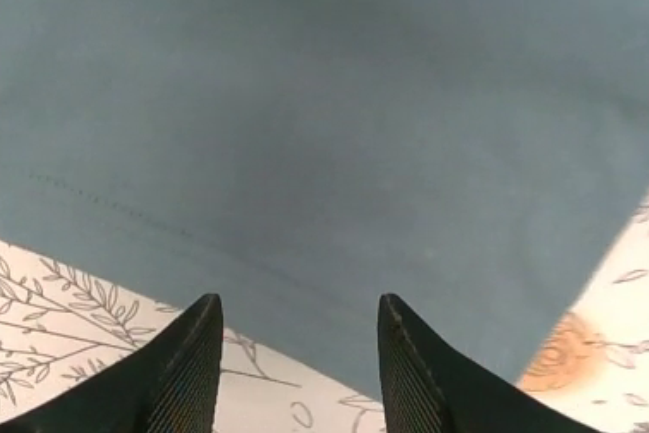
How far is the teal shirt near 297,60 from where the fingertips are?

0.064 m

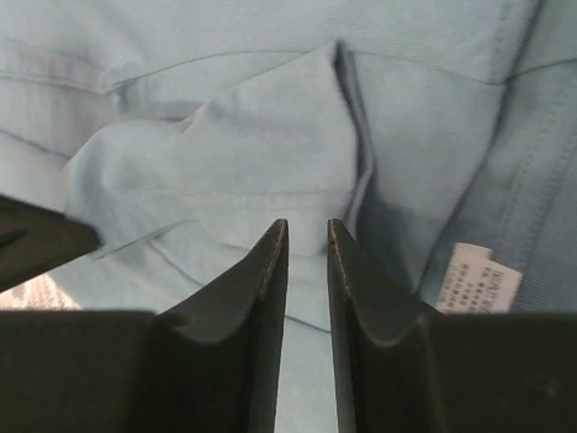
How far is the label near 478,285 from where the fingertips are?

0.057 m

